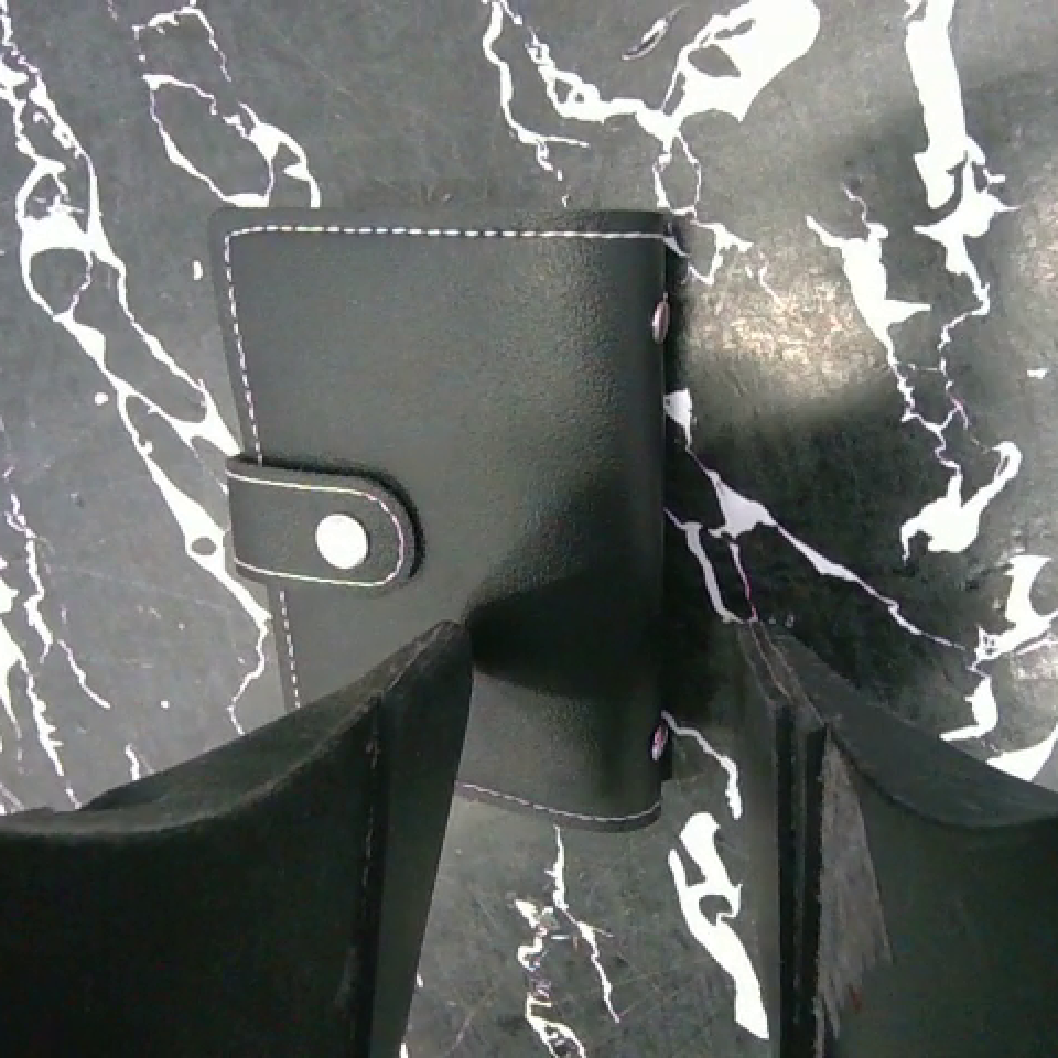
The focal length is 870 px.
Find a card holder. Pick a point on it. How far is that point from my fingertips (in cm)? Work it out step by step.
Where the fingertips would meet: pixel (600, 635), depth ≈ 14.9 cm
Card holder: pixel (448, 375), depth ≈ 13.6 cm
Forward = object depth − fingertip depth = 13.6 − 14.9 = -1.3 cm
Right of the fingertips ≈ -2.3 cm
Down from the fingertips ≈ -4.2 cm
Distance = √(forward² + right² + down²) = √((-1.3)² + (-2.3)² + (-4.2)²) = 5.0 cm
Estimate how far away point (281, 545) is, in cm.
15.2
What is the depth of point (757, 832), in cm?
12.1
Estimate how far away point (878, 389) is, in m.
0.136
